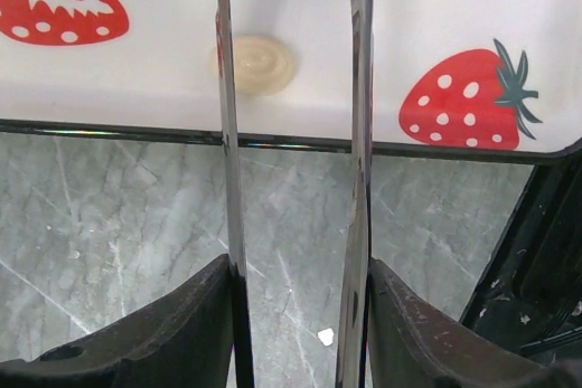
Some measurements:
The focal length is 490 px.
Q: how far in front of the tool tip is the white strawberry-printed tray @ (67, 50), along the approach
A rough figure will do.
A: It's 10 centimetres.
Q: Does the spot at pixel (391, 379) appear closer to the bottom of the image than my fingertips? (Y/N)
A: Y.
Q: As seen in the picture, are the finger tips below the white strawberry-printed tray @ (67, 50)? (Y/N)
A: Y.
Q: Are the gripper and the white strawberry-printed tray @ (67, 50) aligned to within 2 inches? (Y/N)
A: N
